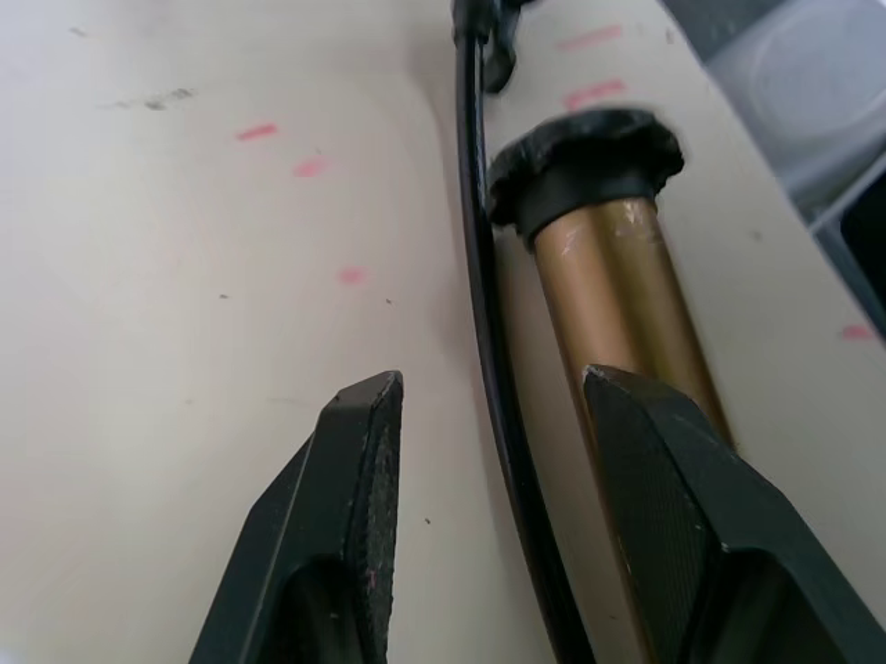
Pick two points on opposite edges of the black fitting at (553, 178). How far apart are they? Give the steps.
True size ~ 4.5 cm
Opposite edges: (490, 204), (670, 132)
Apparent size = sqrt((670 - 490)**2 + (204 - 132)**2) = 194 px
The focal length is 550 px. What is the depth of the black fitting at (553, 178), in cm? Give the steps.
Depth = focal length * true size / apparent size = 550 * 4.5 / 194 = 12.8 cm
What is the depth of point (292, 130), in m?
0.161
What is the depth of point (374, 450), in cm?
7.1
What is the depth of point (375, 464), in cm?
7.0
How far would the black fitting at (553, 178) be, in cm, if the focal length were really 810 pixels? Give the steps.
Depth = focal length * true size / apparent size = 810 * 4.5 / 194 = 18.8 cm
